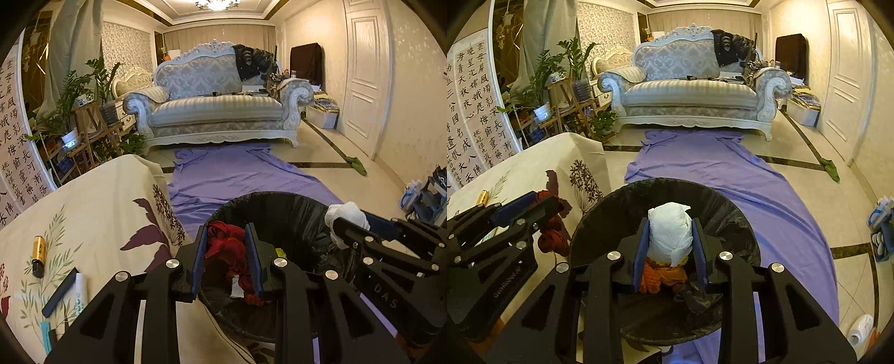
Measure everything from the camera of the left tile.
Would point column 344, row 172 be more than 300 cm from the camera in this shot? no
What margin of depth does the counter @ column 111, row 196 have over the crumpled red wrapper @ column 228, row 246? 12 cm
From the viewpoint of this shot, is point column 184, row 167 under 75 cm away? no
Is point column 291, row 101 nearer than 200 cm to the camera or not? yes
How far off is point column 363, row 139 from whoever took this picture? 160 cm
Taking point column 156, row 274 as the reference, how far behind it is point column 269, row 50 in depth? 403 cm
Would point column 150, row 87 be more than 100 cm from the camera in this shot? yes
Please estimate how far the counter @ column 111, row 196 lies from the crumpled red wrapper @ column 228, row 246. 23 cm
